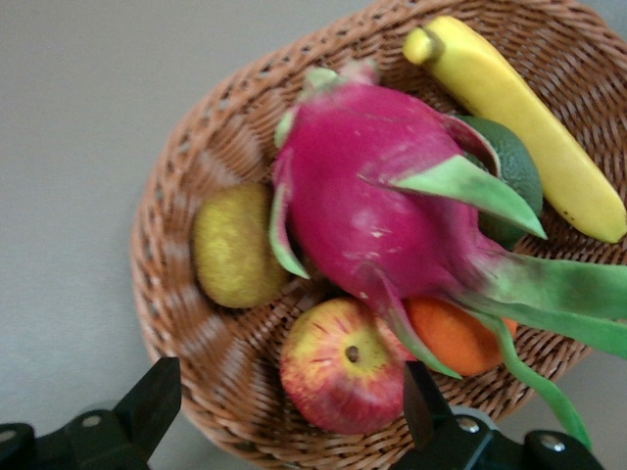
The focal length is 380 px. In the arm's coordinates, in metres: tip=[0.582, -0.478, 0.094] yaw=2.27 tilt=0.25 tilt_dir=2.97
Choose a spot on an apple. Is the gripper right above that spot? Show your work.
Apple: at (343, 359)
Going straight down, the gripper lands at: (285, 366)
Gap right in the picture ≈ 0.027 m
Gap up in the picture ≈ 0.004 m
Picture right, in the arm's axes = (cos(yaw), sin(yaw)) = (cos(2.27), sin(2.27)) = (-0.644, 0.765)
Picture up, in the arm's axes = (-sin(yaw), cos(yaw)) = (-0.765, -0.644)
Move = gap right × picture right + gap up × picture up = 0.027 × (-0.644, 0.765) + 0.004 × (-0.765, -0.644) = (-0.020, 0.018) m
Target = tip + move = (0.582, -0.478) + (-0.020, 0.018) = (0.562, -0.460) m
Distance to move = √((-0.020)² + 0.018²) = 0.027 m
Lined up (within 0.02 m)? 0.027 ≥ 0.02, so no
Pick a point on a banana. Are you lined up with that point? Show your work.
Banana: at (454, 53)
Going straight down, the gripper lands at: (285, 366)
Gap right in the picture ≈ 0.095 m
Gap up in the picture ≈ 0.167 m
Picture right, in the arm's axes = (cos(yaw), sin(yaw)) = (cos(2.27), sin(2.27)) = (-0.644, 0.765)
Picture up, in the arm's axes = (-sin(yaw), cos(yaw)) = (-0.765, -0.644)
Move = gap right × picture right + gap up × picture up = 0.095 × (-0.644, 0.765) + 0.167 × (-0.765, -0.644) = (-0.189, -0.035) m
Target = tip + move = (0.582, -0.478) + (-0.189, -0.035) = (0.393, -0.513) m
Distance to move = √((-0.189)² + (-0.035)²) = 0.192 m
Lined up (within 0.02 m)? 0.192 ≥ 0.02, so no
